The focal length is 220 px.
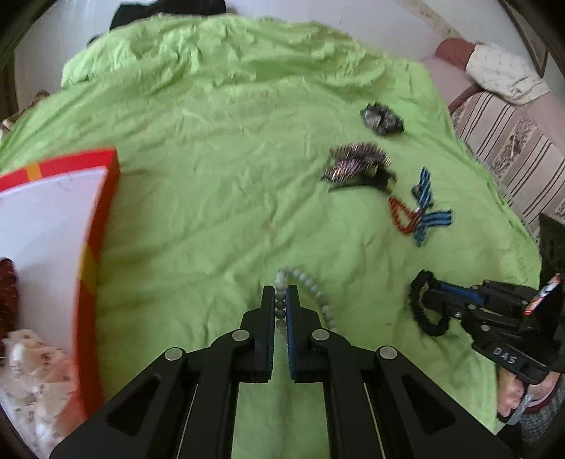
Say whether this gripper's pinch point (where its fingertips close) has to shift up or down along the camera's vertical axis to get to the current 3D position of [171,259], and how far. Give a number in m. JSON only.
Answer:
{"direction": "up", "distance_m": 0.019}

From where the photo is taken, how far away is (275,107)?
31.8 cm

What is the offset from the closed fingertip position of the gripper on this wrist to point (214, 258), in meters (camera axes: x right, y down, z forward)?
(-0.044, -0.020, 0.010)

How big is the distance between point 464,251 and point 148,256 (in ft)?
1.15

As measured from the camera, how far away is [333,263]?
0.16 meters

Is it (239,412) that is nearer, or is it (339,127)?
(239,412)

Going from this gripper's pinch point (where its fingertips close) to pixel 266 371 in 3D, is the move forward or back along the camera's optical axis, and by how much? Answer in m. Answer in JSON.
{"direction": "back", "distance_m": 0.065}

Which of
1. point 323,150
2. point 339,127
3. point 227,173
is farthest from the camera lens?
point 339,127

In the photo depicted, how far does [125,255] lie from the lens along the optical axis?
123 millimetres

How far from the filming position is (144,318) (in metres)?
0.10

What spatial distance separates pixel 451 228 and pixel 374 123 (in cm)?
25.8

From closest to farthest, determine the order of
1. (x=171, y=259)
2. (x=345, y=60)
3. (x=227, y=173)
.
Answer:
(x=171, y=259) → (x=227, y=173) → (x=345, y=60)

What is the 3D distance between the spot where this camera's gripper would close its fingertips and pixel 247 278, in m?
0.02

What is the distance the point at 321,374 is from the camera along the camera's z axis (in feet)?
0.22

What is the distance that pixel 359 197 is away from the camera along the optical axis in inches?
8.40

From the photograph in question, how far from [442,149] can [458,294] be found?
449mm

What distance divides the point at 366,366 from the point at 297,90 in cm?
45.1

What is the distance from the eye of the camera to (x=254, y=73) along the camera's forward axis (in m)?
0.35

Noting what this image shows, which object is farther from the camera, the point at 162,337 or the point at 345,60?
the point at 345,60

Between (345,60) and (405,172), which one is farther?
(345,60)

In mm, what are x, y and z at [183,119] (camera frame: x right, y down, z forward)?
(-134, -160, 245)

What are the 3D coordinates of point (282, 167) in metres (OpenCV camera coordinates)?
(0.002, -0.071, 0.218)

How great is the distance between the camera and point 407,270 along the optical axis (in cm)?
17.5

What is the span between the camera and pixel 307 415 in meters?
0.09

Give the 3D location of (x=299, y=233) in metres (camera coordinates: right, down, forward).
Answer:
(0.014, -0.002, 0.171)

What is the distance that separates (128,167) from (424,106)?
634mm

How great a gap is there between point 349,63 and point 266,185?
0.44 meters
